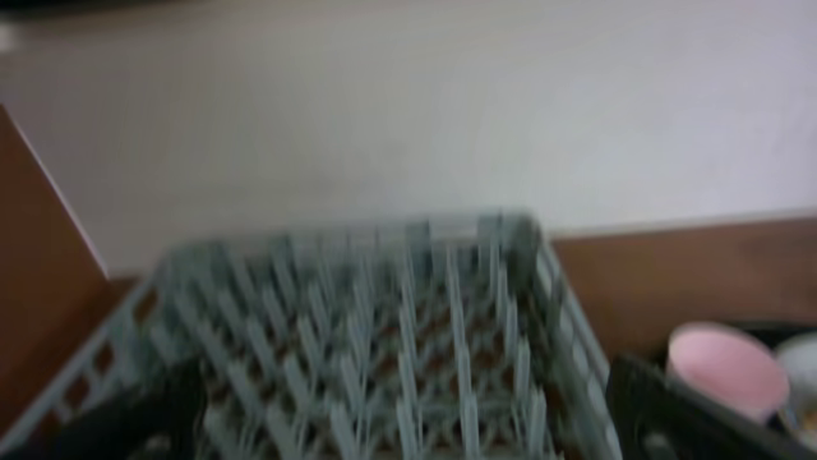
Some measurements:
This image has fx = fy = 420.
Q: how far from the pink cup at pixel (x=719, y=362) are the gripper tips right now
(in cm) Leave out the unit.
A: 35.7
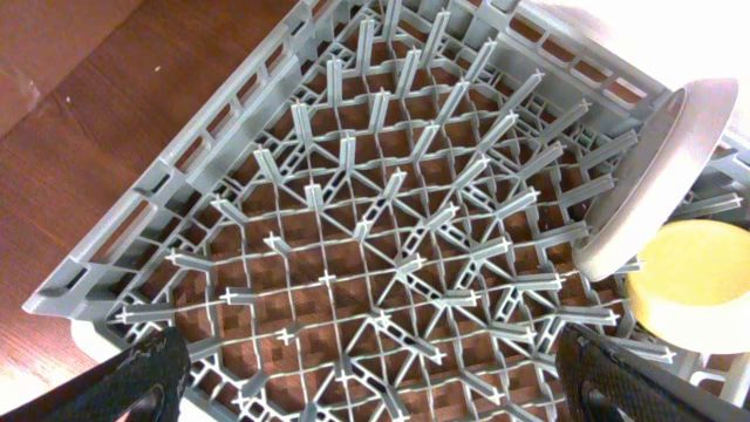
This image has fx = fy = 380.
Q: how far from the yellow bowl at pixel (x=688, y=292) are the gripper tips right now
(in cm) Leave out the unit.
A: 34.3
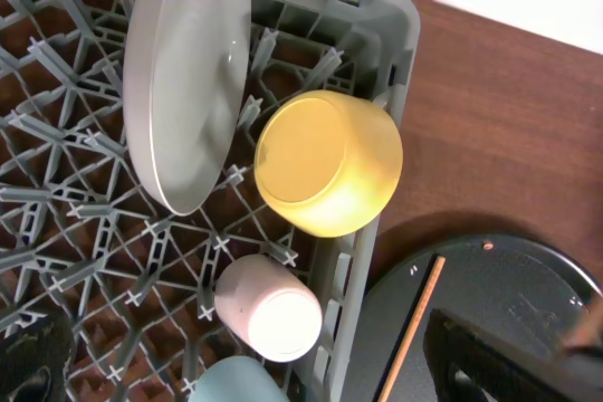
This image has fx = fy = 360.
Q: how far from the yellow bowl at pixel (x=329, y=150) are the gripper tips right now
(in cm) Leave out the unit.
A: 18.0
